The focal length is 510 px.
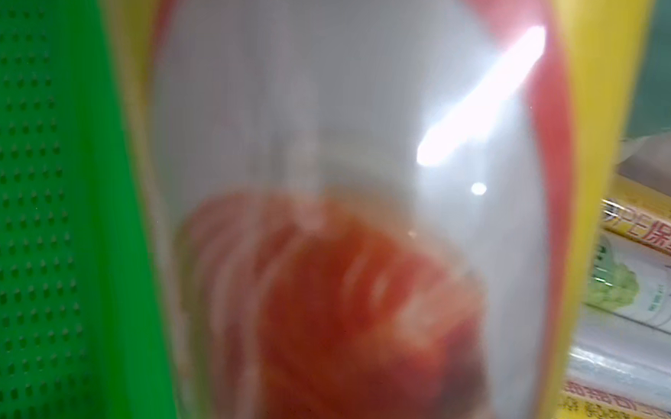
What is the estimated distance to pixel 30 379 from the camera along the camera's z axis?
0.271 meters

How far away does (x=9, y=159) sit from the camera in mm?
272

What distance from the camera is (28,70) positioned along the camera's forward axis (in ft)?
0.906

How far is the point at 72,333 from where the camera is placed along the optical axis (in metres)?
0.277

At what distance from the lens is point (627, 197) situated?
0.336 meters

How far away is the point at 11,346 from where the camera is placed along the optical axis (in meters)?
0.271
